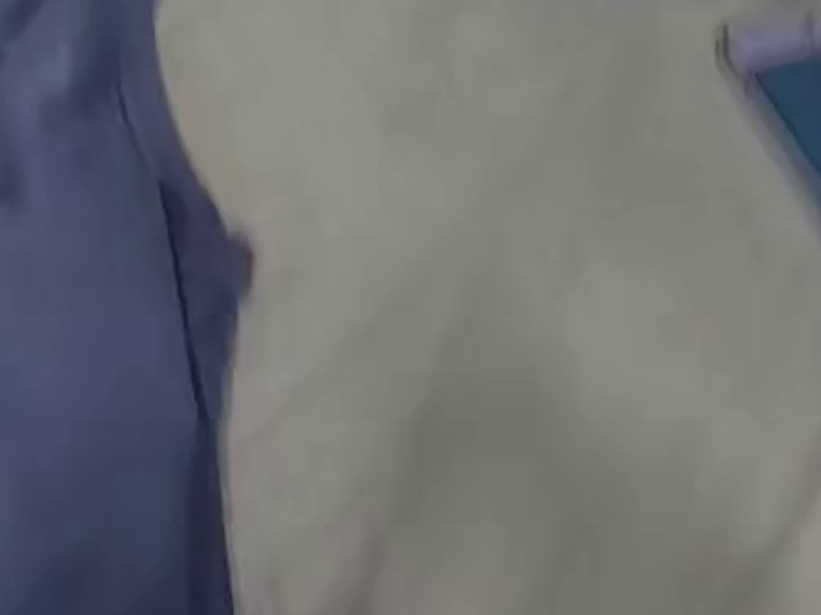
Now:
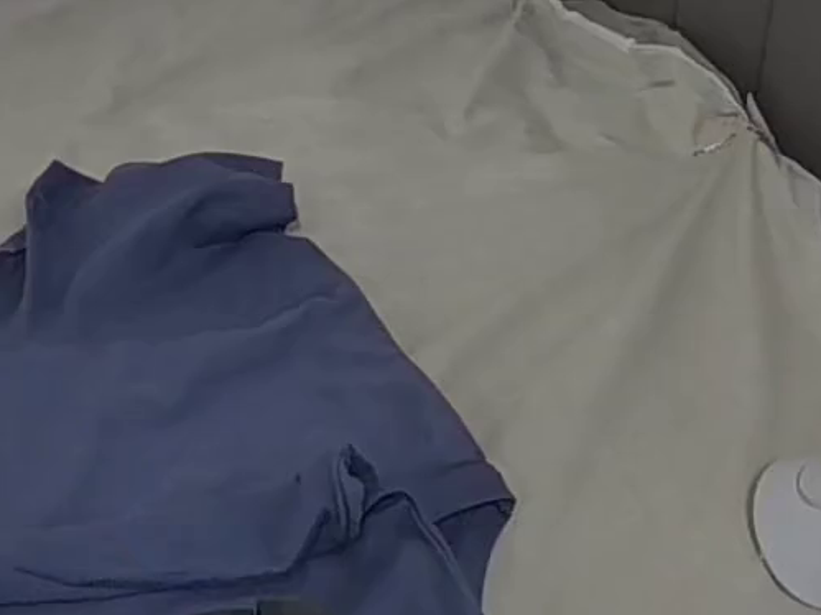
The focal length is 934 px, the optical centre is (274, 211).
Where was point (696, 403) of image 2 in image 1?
out of view
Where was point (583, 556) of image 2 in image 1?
out of view
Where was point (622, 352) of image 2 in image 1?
out of view
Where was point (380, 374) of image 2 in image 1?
out of view
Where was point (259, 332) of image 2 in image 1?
out of view
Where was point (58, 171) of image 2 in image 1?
out of view
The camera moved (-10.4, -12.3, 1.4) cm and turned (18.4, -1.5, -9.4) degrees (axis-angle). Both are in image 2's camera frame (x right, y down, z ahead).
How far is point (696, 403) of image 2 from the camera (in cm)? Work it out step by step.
Same point in image 1: out of view, so can't triangulate
Estimated depth ≈ 39.5 cm
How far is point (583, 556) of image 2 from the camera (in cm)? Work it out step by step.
Same point in image 1: out of view, so can't triangulate
Estimated depth ≈ 33.6 cm
